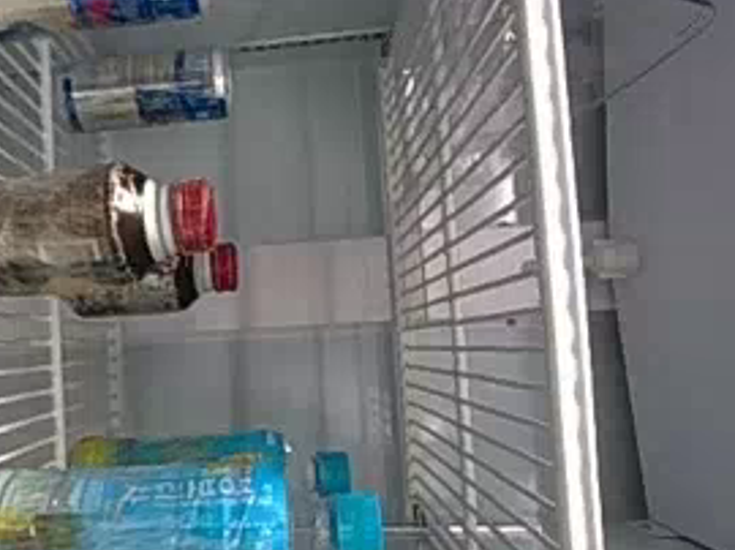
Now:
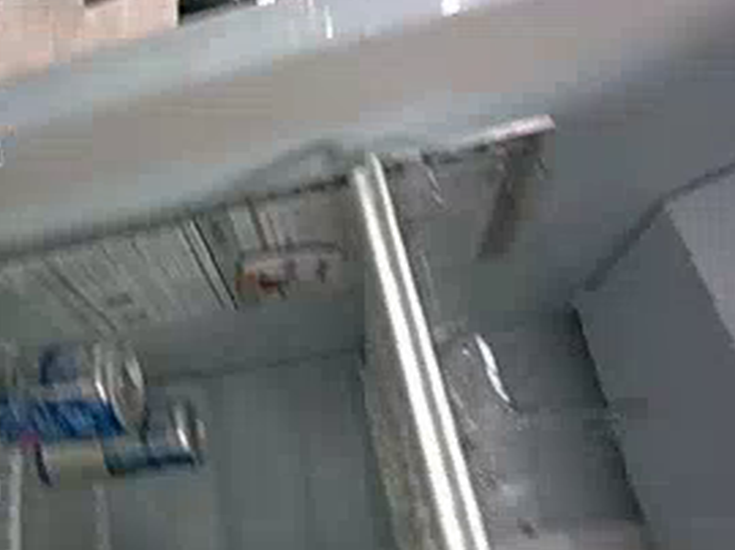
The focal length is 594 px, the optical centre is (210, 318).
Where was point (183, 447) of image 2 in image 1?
[216, 90]
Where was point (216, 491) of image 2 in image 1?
[221, 171]
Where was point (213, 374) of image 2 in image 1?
[229, 51]
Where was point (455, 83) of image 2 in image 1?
out of view
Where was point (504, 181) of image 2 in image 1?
out of view
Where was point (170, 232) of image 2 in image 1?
out of view
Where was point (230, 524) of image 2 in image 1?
[232, 201]
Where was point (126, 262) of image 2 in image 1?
out of view
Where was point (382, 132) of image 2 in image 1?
out of view
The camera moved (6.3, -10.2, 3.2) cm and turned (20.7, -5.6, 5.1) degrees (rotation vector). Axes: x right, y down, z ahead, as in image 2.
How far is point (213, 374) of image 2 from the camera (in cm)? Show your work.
Same point in image 1: (229, 51)
Lens distortion: small
Without the rotation = (229, 51) rotated by (-20.7, 5.6, -5.1) degrees = (271, 278)
Shift in y = 278 − 374 = -96 px
Pixels from centre = 278 − 318 = -40 px
Depth = (focal length × move down − pixels from centre × move ahead) ÷ shift = (594 × (-10.2) − (-40) × 3.2) ÷ (-96) = (-6058.8 − (-128)) ÷ (-96) = -5930.8 ÷ (-96) = 61.8 cm
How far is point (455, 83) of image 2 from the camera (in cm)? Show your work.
Same point in image 1: out of view, so can't triangulate
Depth by eye ≈ 27.2 cm
